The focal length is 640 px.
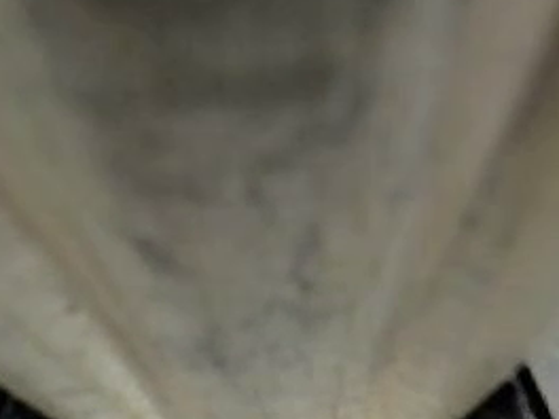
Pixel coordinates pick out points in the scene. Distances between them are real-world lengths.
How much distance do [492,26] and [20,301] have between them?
43 mm

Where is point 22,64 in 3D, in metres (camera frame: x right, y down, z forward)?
(-0.016, -0.009, 0.040)

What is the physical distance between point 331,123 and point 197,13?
0.038 ft

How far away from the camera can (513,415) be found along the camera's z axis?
65 mm

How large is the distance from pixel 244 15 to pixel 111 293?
2.9 centimetres

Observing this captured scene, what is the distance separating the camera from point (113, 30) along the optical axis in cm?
3.9

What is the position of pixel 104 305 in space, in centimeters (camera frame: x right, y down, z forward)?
(-1.6, 0.9, 5.7)

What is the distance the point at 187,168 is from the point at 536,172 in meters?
0.026

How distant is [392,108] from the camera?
0.143 ft

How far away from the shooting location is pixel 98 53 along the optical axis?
1.57 inches

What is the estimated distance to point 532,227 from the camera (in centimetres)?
5.2

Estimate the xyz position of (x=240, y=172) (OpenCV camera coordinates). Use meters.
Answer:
(-0.003, -0.003, 0.046)

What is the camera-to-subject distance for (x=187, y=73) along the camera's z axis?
0.041m

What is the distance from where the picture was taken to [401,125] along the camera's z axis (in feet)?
0.146

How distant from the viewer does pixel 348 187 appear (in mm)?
48

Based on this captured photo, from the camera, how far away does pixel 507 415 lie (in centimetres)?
6.5
